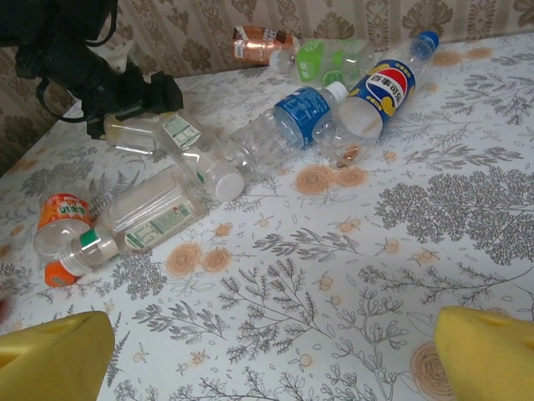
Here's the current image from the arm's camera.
To tap the orange-label bottle at (60, 206) on the edge farthest from the gripper, which edge should the gripper aim for, left or right as seen by the camera? left
From which side should air be blown at the orange cap at (56, 276) to move it away from the photo's middle, left or right? right
Sweeping a ruler's edge bottom-to-top across the picture, which object does it meet first, the orange cap at (56, 276) or the orange-label bottle at (60, 206)? the orange cap
After turning this image 90 degrees to the left, is the orange cap at (56, 276) in the top or bottom half? bottom
